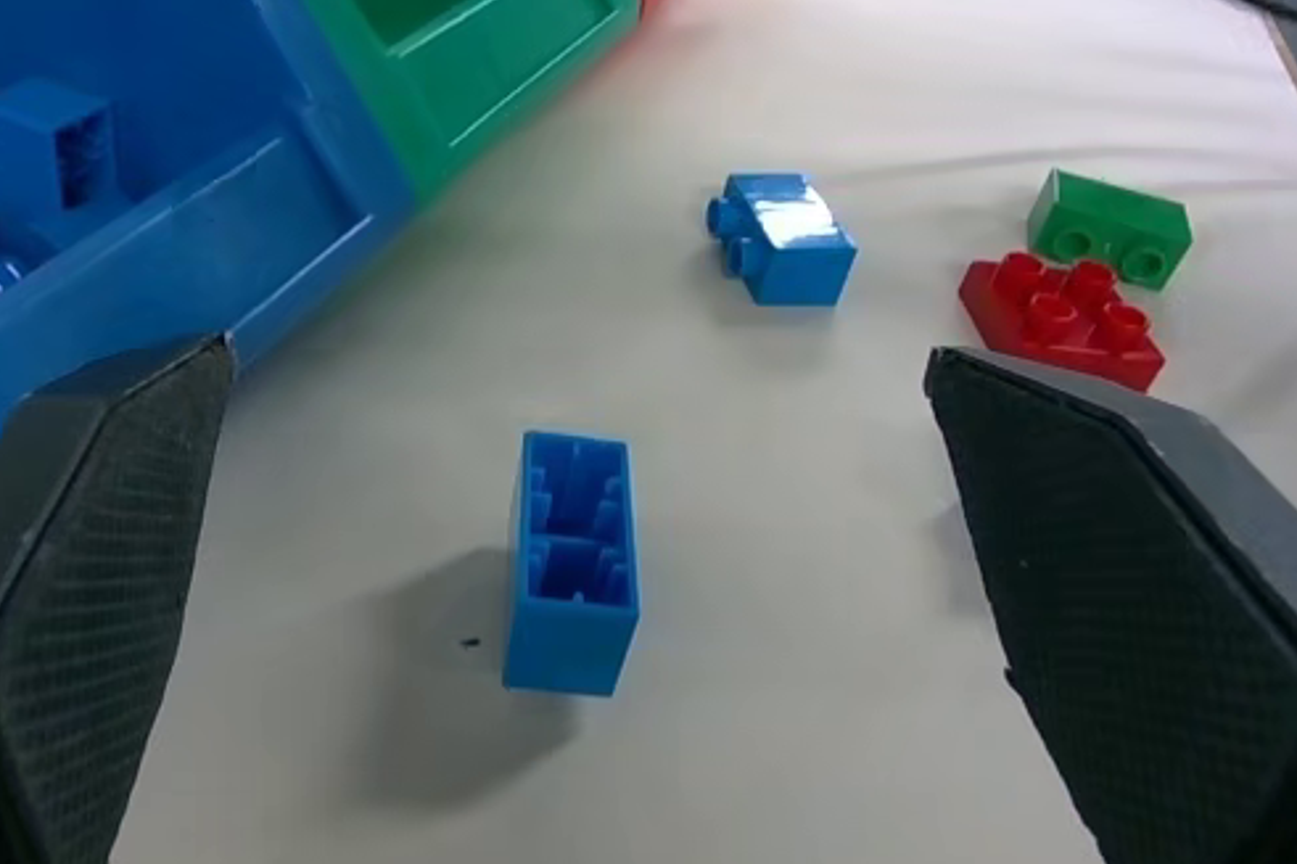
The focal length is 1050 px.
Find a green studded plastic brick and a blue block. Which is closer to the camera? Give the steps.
Green studded plastic brick: pixel (1129, 228), depth ≈ 25.4 cm
Blue block: pixel (571, 558), depth ≈ 14.6 cm
Compare the depths: 14.6 < 25.4
Closer: blue block
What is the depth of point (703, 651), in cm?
15.8
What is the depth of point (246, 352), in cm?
15.4
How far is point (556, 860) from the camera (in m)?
0.131
